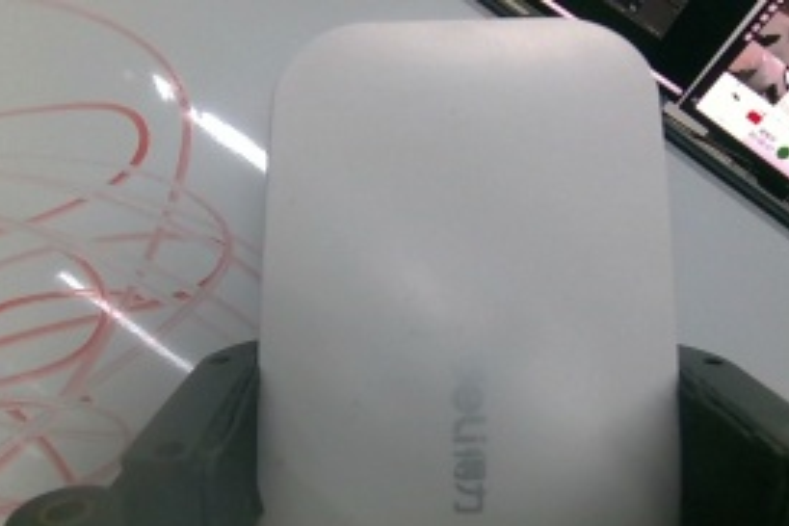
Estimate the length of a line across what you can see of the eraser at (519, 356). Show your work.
True size: about 5.8 cm
Edges: (261, 356), (674, 356)
Size in the image = 674 - 261 = 413 px
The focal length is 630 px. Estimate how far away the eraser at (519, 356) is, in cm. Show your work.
Distance = focal length * true size / size in the image = 630 * 5.8 / 413 = 8.8 cm
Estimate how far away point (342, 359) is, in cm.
8.7
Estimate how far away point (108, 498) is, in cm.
6.5
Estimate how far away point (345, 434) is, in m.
0.086
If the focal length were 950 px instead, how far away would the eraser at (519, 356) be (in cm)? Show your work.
Distance = focal length * true size / size in the image = 950 * 5.8 / 413 = 13.3 cm
